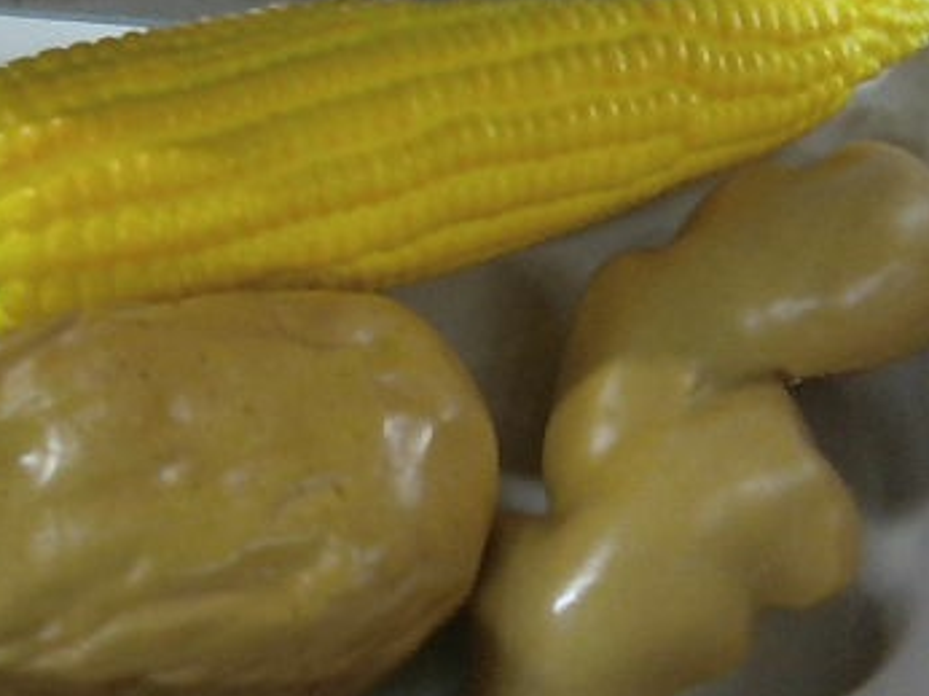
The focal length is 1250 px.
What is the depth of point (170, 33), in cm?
17.7
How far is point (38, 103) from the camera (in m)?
0.166
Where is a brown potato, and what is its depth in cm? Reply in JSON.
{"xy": [143, 522], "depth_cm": 14.2}
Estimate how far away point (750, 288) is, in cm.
19.8
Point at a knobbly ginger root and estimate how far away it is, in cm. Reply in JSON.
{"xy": [680, 495], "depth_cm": 17.6}
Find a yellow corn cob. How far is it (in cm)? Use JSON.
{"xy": [387, 130], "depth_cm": 17.5}
